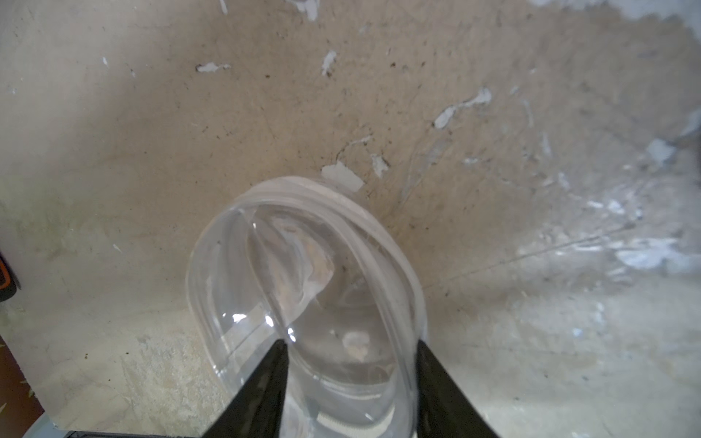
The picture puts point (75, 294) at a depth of 195 mm.
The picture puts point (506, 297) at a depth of 89 mm.
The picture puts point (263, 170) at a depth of 109 mm.
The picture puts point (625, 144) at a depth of 69 mm.
